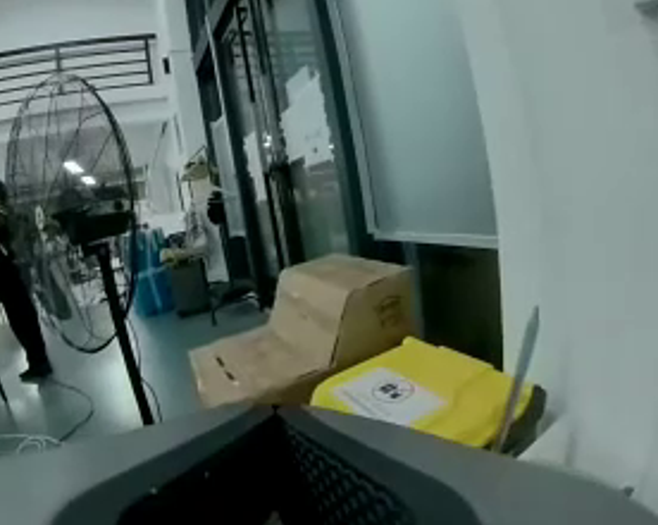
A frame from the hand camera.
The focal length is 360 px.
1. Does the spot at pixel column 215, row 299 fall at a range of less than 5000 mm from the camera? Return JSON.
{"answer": true}
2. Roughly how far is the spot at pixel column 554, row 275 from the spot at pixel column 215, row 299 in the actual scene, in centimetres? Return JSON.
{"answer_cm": 294.9}
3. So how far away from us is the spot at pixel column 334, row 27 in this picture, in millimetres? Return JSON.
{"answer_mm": 1442}
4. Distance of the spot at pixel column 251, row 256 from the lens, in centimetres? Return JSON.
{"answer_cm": 301.1}
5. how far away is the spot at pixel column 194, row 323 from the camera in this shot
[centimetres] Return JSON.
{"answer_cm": 295.1}
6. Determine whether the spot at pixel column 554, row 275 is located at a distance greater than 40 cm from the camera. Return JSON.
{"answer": true}
